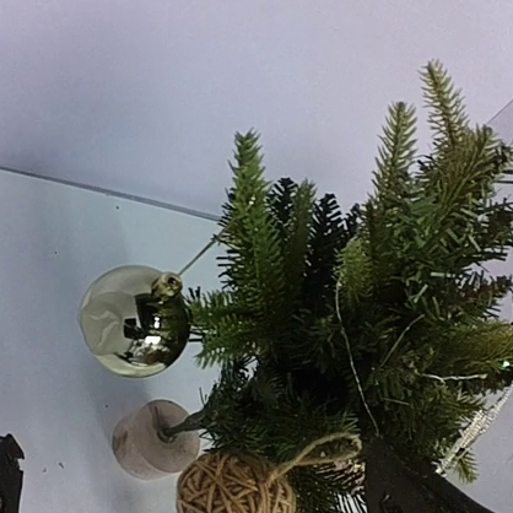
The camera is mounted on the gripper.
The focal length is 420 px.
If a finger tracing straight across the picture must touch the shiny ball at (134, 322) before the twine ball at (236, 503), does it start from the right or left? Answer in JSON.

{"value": "left"}

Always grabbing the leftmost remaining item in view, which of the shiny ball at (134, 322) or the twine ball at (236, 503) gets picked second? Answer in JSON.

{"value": "the twine ball"}

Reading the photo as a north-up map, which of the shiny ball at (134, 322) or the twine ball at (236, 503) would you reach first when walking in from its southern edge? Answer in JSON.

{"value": "the twine ball"}

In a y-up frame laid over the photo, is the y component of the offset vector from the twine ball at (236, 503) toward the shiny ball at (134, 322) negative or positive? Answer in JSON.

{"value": "positive"}

